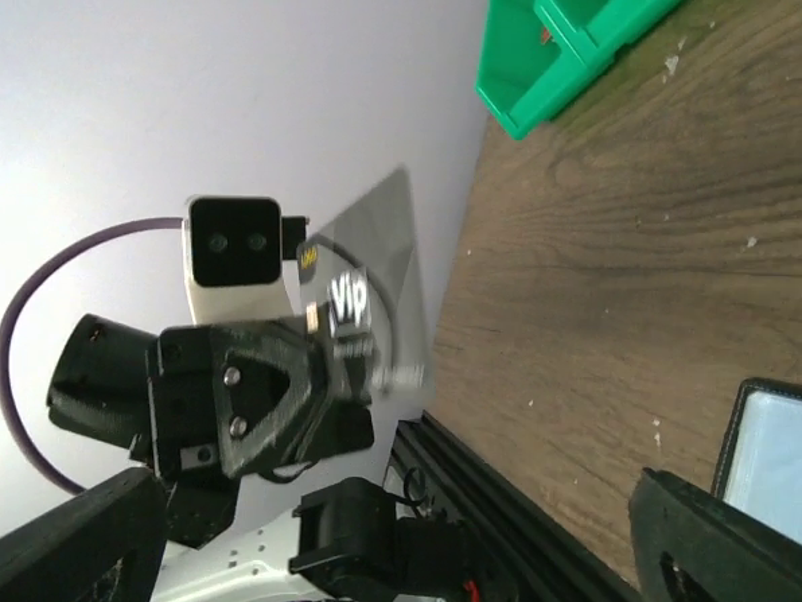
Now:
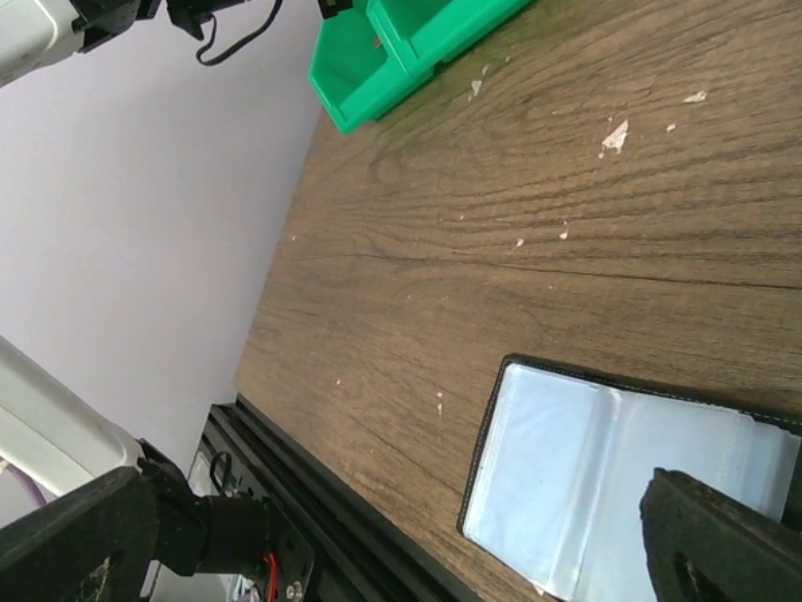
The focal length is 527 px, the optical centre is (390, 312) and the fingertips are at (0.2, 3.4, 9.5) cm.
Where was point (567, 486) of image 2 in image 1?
out of view
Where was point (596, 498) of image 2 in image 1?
out of view
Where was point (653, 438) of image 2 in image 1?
out of view
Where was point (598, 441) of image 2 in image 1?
out of view
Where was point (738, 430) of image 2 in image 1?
out of view
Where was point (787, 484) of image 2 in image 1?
out of view
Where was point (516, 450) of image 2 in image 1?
[774, 499]
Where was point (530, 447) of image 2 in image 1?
[797, 497]
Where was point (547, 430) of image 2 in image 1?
out of view
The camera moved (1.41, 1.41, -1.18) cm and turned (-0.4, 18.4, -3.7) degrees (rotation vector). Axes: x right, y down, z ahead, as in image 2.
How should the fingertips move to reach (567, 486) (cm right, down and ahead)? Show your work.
Same point in image 1: out of view, so can't triangulate
Estimated depth ≈ 23.8 cm
Right of the camera = (x - centre x) × depth / focal length = (567 - 390) × 23.8 / 527 = 8.0 cm
Down from the camera = (y - centre y) × depth / focal length = (486 - 312) × 23.8 / 527 = 7.9 cm
From the fingertips = (right, down, depth) - fingertips = (8.0, 7.9, 23.8) - (0.2, 3.4, 9.5) = (7.8, 4.5, 14.3) cm
Between the fingers? no
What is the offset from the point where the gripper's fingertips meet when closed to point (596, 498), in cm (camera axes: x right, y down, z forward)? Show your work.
Same point in image 1: out of view, so can't triangulate
Estimated depth ≈ 22.3 cm
Right of the camera ≈ 8.8 cm
Down from the camera ≈ 8.0 cm
From the fingertips = (right, down, depth) - fingertips = (8.8, 8.0, 22.3) - (0.2, 3.4, 9.5) = (8.6, 4.6, 12.8) cm
Between the fingers? no
